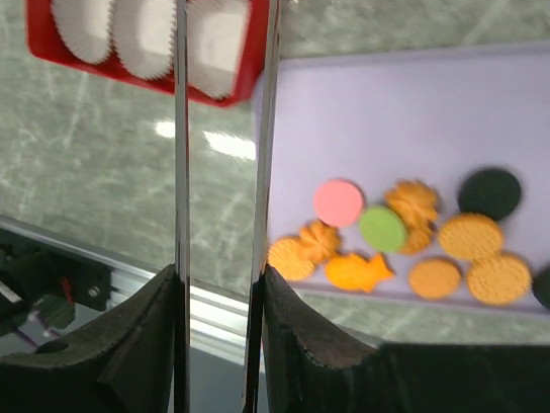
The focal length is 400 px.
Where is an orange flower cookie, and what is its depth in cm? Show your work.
Location: (319, 238)
Edge pixels: (299, 234), (335, 250)
Span in pixels = √((335 − 299)² + (250 − 234)²) = 39 px
Physical span ≈ 3.7 cm
Depth = focal length × physical span ÷ span in pixels = 400 × 3.7 ÷ 39 = 37.9 cm
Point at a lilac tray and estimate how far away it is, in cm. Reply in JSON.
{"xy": [373, 120], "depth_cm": 33.5}
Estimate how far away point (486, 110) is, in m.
0.31
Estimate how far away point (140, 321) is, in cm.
9.2
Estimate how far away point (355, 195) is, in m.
0.36
